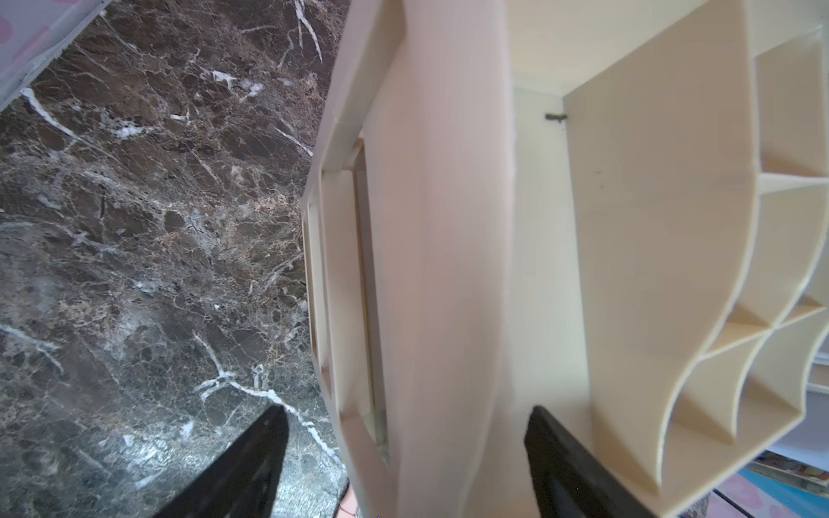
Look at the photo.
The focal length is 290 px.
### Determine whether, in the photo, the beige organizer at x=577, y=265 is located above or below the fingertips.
Above

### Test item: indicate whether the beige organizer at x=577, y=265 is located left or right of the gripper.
Right

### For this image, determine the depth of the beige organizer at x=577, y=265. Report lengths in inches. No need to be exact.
5 inches

